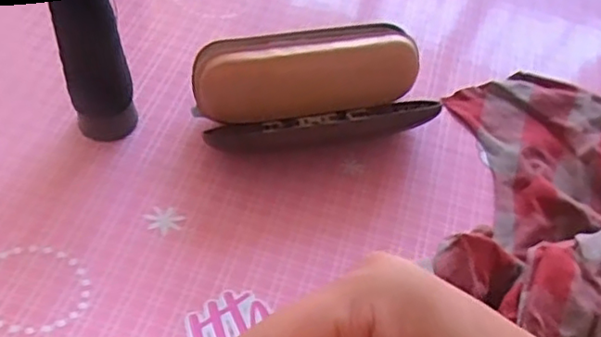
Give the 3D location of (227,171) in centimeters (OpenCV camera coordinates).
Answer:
(-4.8, 0.2, 41.4)

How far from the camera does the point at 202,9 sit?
1.672 ft

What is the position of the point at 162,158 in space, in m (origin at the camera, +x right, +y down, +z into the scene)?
(-0.091, -0.006, 0.415)

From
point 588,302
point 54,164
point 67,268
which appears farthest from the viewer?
point 54,164

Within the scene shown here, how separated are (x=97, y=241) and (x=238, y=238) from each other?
0.084 m

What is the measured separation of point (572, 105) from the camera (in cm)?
46.5

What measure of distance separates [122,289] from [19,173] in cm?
10.9

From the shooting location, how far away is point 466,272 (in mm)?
325

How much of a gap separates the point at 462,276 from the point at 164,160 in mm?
204

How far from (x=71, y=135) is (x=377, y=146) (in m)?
0.206

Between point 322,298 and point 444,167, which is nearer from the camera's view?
point 322,298

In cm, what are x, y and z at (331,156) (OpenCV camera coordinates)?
(2.1, -0.9, 43.2)

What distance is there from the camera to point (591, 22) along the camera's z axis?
538mm

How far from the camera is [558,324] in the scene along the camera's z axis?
1.029 ft

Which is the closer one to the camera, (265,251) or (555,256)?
(555,256)

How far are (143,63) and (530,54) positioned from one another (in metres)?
0.308

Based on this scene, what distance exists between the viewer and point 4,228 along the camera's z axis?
0.375 m

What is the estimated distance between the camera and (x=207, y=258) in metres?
0.374

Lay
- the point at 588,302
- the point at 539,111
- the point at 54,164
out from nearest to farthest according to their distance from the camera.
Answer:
1. the point at 588,302
2. the point at 54,164
3. the point at 539,111

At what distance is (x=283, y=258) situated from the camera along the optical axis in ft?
1.242

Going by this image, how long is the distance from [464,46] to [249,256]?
0.261 m

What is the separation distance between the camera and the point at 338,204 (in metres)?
0.408
